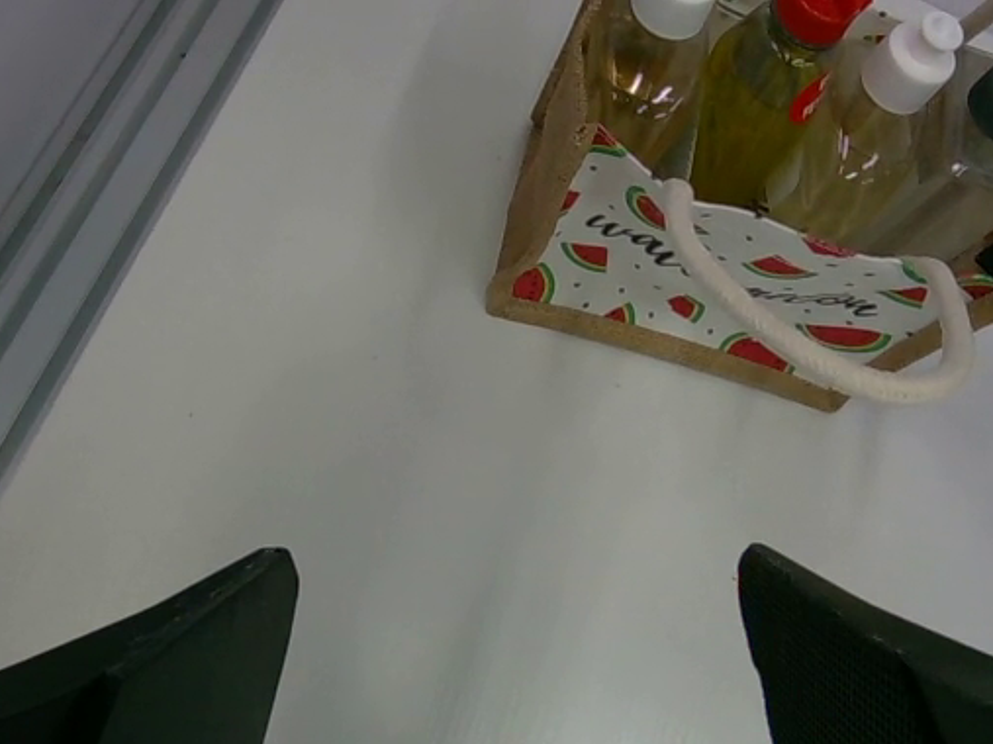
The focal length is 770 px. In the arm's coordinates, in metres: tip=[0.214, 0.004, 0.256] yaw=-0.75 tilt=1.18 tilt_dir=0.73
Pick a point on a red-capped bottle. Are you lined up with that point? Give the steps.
Red-capped bottle: at (762, 83)
Spot straight below the gripper: (408, 650)
Gap right in the image ≈ 0.120 m
Gap up in the image ≈ 0.213 m
Image right, in the arm's axes = (cos(yaw), sin(yaw)) = (cos(-0.75), sin(-0.75)) = (0.732, -0.682)
Image up, in the arm's axes = (-sin(yaw), cos(yaw)) = (0.682, 0.732)
Move = gap right · image right + gap up · image up = 0.120 · (0.732, -0.682) + 0.213 · (0.682, 0.732) = (0.233, 0.074) m
Goal = tip + move = (0.214, 0.004) + (0.233, 0.074) = (0.447, 0.078) m
Length of the move = √(0.233² + 0.074²) = 0.244 m
Lined up (within 0.02 m)? 0.244 ≥ 0.02, so no
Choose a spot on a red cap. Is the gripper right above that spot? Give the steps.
Red cap: at (805, 26)
Spot straight below the gripper: (408, 650)
Gap right in the image ≈ 0.124 m
Gap up in the image ≈ 0.216 m
Image right, in the arm's axes = (cos(yaw), sin(yaw)) = (cos(-0.75), sin(-0.75)) = (0.732, -0.682)
Image up, in the arm's axes = (-sin(yaw), cos(yaw)) = (0.682, 0.732)
Move = gap right · image right + gap up · image up = 0.124 · (0.732, -0.682) + 0.216 · (0.682, 0.732) = (0.238, 0.074) m
Goal = tip + move = (0.214, 0.004) + (0.238, 0.074) = (0.452, 0.078) m
Length of the move = √(0.238² + 0.074²) = 0.249 m
Lined up (within 0.02 m)? 0.249 ≥ 0.02, so no
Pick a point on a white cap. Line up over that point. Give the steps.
White cap: at (911, 63)
Spot straight below the gripper: (408, 650)
Gap right in the image ≈ 0.175 m
Gap up in the image ≈ 0.216 m
Image right, in the arm's axes = (cos(yaw), sin(yaw)) = (cos(-0.75), sin(-0.75)) = (0.732, -0.682)
Image up, in the arm's axes = (-sin(yaw), cos(yaw)) = (0.682, 0.732)
Move = gap right · image right + gap up · image up = 0.175 · (0.732, -0.682) + 0.216 · (0.682, 0.732) = (0.275, 0.039) m
Goal = tip + move = (0.214, 0.004) + (0.275, 0.039) = (0.489, 0.043) m
Length of the move = √(0.275² + 0.039²) = 0.278 m
Lined up to begin with (within 0.02 m)? 0.278 ≥ 0.02, so no
